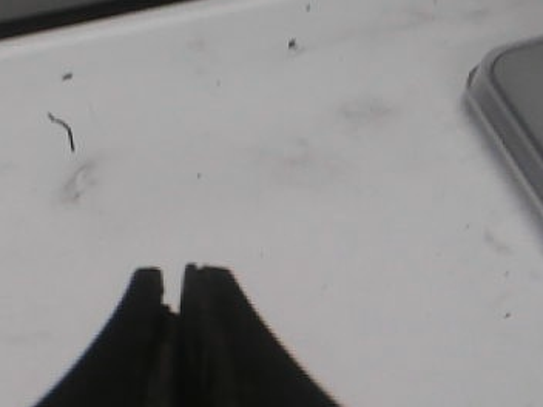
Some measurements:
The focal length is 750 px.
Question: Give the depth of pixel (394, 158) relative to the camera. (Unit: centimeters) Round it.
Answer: 44 cm

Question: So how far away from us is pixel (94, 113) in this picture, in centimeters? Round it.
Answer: 45 cm

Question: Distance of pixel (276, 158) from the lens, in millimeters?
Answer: 435 mm

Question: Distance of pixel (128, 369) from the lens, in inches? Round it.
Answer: 3 in

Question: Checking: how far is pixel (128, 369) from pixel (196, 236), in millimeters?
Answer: 317 mm

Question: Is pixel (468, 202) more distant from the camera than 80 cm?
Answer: no

